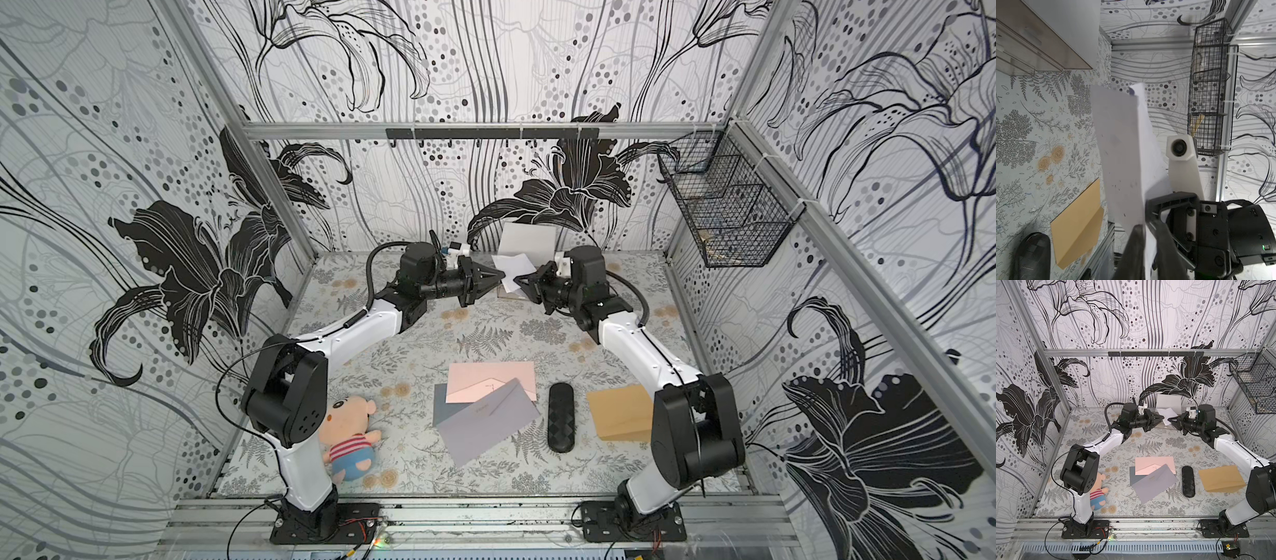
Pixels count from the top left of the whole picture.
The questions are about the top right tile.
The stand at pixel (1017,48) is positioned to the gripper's left.
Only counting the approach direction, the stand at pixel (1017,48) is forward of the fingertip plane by 5 inches.
